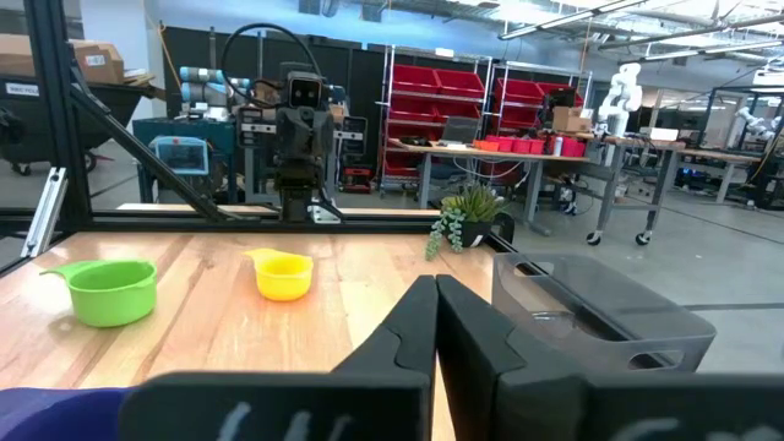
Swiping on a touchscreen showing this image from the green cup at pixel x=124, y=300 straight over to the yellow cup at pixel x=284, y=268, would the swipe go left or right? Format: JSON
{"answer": "right"}
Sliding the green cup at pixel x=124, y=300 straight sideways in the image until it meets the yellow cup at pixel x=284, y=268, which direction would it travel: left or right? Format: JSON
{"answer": "right"}
